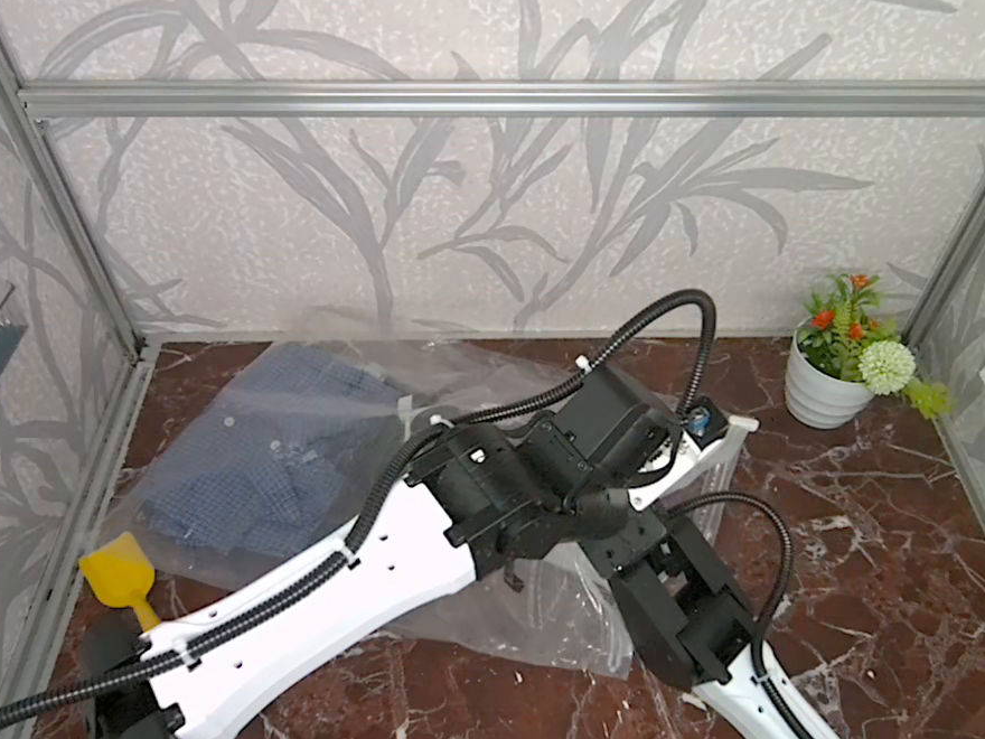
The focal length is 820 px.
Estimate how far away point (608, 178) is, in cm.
107.2
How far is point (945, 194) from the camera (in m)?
1.087
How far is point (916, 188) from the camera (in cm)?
108.7
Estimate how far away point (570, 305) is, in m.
1.233
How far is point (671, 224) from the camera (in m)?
1.130
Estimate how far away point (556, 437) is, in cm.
52.2
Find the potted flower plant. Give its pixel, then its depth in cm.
(844, 354), 102.6 cm
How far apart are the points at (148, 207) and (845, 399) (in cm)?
94.9
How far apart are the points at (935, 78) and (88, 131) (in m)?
1.012
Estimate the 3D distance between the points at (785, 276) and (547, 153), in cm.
41.1
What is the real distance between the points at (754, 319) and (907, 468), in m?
0.314
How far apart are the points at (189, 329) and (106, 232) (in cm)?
19.8
